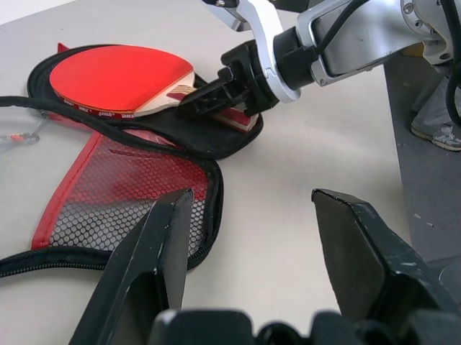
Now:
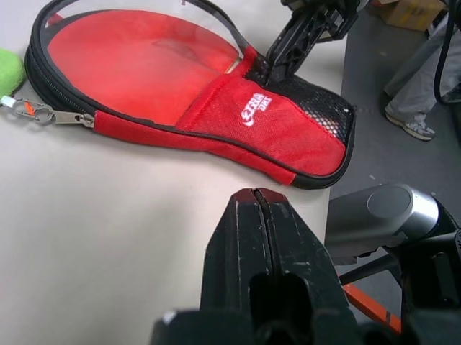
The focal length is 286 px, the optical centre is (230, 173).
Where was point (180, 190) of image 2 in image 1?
hidden
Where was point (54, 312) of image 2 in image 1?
out of view
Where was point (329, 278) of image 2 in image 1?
on the gripper
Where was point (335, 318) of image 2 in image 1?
on the gripper
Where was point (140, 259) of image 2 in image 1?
out of view
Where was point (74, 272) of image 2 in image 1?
out of view
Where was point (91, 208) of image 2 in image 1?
out of view
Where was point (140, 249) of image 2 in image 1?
out of view
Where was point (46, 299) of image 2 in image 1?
out of view
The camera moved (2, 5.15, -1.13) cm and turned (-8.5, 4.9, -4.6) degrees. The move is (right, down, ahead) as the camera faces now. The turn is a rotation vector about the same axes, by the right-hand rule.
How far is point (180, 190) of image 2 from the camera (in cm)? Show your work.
Match in image 1: hidden, so can't triangulate
Estimated depth ≈ 18.9 cm
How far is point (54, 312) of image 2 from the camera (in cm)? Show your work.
Match in image 1: out of view, so can't triangulate
Estimated depth ≈ 13.8 cm
